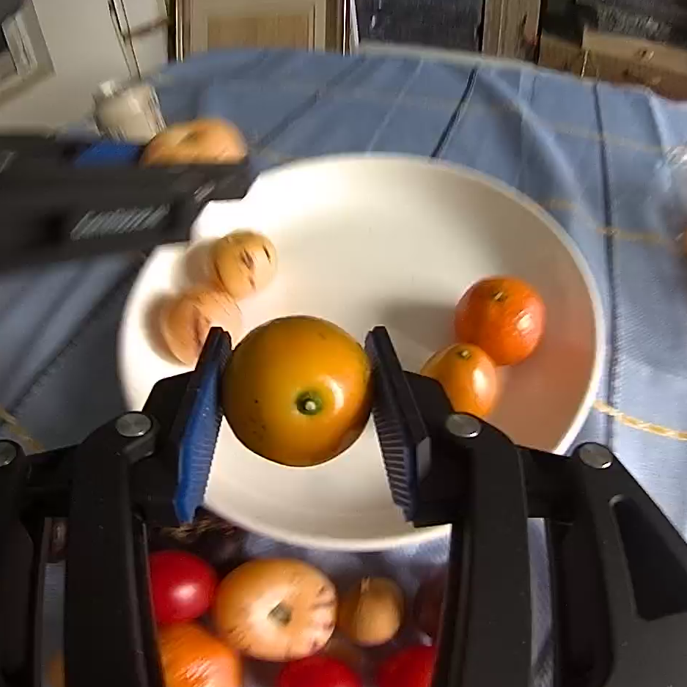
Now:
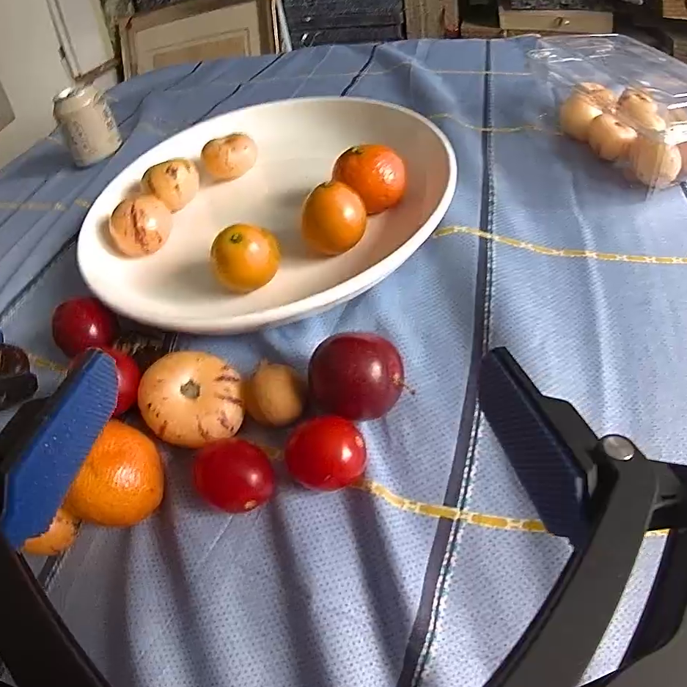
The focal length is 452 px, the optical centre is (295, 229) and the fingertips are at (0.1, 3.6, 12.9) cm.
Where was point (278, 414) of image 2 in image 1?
[374, 637]
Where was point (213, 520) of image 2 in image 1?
out of view
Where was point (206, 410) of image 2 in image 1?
[297, 637]
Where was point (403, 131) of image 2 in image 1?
[543, 259]
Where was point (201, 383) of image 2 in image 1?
[294, 608]
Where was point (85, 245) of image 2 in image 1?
[130, 344]
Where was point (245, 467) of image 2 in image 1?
out of view
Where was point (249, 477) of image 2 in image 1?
out of view
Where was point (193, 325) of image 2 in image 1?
[284, 537]
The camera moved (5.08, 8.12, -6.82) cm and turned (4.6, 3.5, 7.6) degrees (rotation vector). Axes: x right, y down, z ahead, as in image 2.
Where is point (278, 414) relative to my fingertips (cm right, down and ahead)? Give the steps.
Match in image 1: (374, 637)
Lens distortion: too large to triangulate
Estimated depth ~ 17.2 cm
Right of the camera ~ -0.7 cm
Down from the camera ~ 7.5 cm
From the fingertips = (right, down, depth) - fingertips = (-0.7, 7.5, 17.2) - (0.1, 3.6, 12.9) = (-0.8, 3.9, 4.3) cm
Between the fingers? no
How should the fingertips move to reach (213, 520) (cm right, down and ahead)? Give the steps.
Match in image 1: out of view, so can't triangulate
Estimated depth ~ 15.3 cm
Right of the camera ~ -3.3 cm
Down from the camera ~ 11.8 cm
From the fingertips = (right, down, depth) - fingertips = (-3.3, 11.8, 15.3) - (0.1, 3.6, 12.9) = (-3.4, 8.2, 2.4) cm
Between the fingers? no
